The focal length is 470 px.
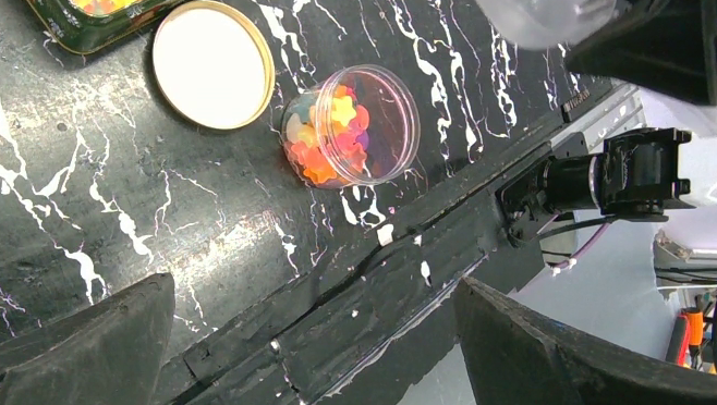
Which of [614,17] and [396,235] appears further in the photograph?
[396,235]

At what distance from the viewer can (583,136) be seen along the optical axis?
2.133ft

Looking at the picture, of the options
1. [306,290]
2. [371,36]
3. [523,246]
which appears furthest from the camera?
[523,246]

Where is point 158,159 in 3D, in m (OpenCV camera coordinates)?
(-0.128, -0.028, 0.293)

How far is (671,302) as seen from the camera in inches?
32.15

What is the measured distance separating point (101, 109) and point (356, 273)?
0.229 metres

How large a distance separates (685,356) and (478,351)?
2.836ft

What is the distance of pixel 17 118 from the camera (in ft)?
0.801

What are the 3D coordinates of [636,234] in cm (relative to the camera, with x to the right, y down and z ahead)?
(41.8, 4.9, 74.0)

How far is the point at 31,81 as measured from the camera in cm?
25.0

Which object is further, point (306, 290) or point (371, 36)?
point (371, 36)

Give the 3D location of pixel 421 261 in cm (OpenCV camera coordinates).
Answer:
(5.8, 5.6, 44.5)

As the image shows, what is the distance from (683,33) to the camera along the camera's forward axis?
0.228m

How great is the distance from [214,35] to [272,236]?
145 millimetres

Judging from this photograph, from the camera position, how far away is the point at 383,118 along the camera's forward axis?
0.370 meters

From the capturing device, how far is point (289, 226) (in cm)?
35.3

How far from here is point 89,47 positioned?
260 millimetres

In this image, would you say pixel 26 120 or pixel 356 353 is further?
pixel 356 353

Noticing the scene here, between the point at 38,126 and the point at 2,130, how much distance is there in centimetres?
1.7

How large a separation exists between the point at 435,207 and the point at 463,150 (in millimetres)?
69

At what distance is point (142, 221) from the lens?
0.284 m

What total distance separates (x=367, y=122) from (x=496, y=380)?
0.882 ft

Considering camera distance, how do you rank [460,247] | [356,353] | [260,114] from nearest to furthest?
[260,114] → [356,353] → [460,247]
